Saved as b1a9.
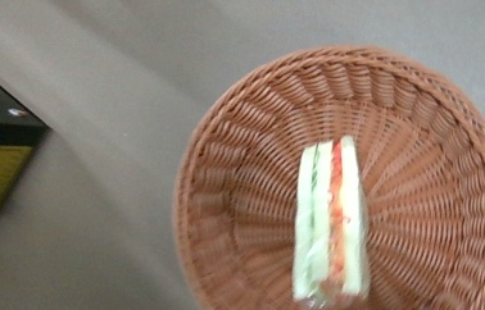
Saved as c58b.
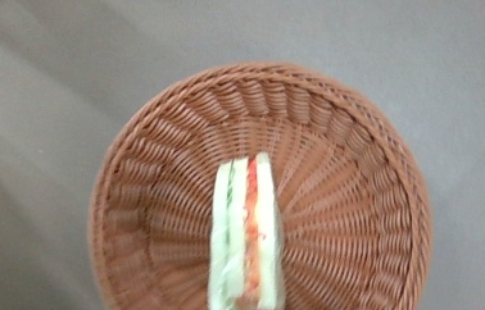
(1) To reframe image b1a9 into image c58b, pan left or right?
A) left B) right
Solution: B
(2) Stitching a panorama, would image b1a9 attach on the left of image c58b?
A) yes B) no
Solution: A
